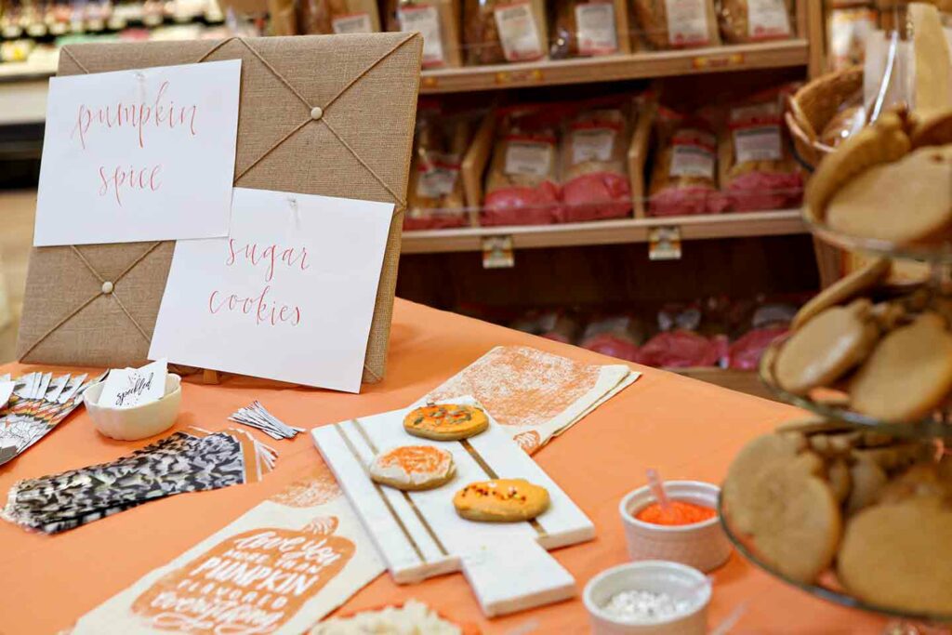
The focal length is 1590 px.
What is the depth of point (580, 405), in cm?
169.4
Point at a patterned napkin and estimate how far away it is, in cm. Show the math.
Pixel: (534, 390)
Edge pixels: (426, 396), (629, 385)
Size in the image = sqrt((629 - 426)^2 + (396 - 385)^2) = 203 px
Real size ≈ 22.5 cm
Distance = focal length * real size / size in the image = 1590 * 22.5 / 203 = 176.2 cm
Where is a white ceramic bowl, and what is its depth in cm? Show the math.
Pixel: (676, 539)
Edge pixels: (619, 511), (729, 543)
Size in the image = sqrt((729 - 619)^2 + (543 - 511)^2) = 115 px
Real size ≈ 9.9 cm
Distance = focal length * real size / size in the image = 1590 * 9.9 / 115 = 136.9 cm
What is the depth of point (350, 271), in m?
1.812
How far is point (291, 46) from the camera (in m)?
1.867
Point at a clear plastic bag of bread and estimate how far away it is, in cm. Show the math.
Pixel: (439, 166)
Edge pixels: (430, 229), (446, 104)
Size in the image = sqrt((446 - 430)^2 + (229 - 104)^2) = 126 px
Real size ≈ 22.6 cm
Distance = focal length * real size / size in the image = 1590 * 22.6 / 126 = 285.2 cm
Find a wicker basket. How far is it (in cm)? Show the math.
Pixel: (820, 111)
Edge pixels: (797, 152), (850, 67)
Size in the image = sqrt((850 - 797)^2 + (152 - 67)^2) = 100 px
Real size ≈ 15.3 cm
Distance = focal length * real size / size in the image = 1590 * 15.3 / 100 = 243.3 cm
